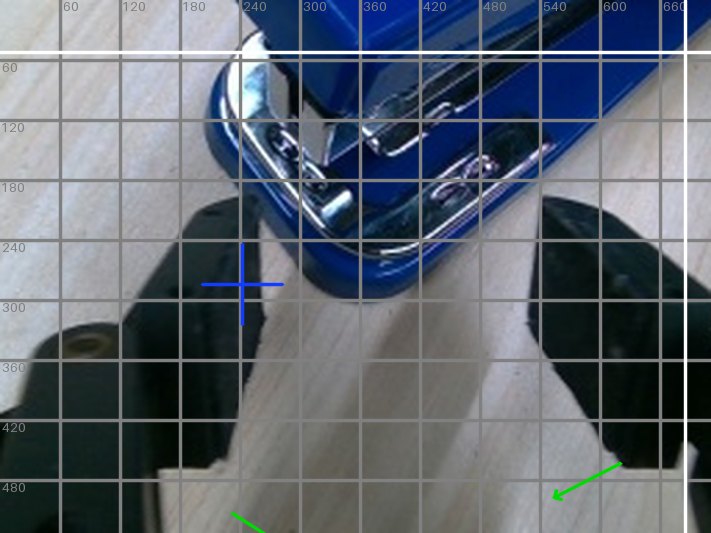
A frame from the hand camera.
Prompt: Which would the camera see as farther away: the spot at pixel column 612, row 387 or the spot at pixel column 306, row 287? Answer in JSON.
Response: {"estimate": "spot at pixel column 306, row 287"}

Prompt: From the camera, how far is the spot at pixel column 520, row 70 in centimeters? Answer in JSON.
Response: {"estimate_cm": 12.4}

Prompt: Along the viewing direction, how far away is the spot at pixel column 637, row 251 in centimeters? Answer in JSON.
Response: {"estimate_cm": 8.2}

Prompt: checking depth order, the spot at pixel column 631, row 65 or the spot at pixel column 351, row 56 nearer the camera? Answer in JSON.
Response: {"estimate": "spot at pixel column 351, row 56"}

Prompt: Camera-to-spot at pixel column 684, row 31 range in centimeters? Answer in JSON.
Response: {"estimate_cm": 13.3}

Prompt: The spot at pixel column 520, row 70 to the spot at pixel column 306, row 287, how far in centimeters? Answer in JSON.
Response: {"estimate_cm": 6.3}

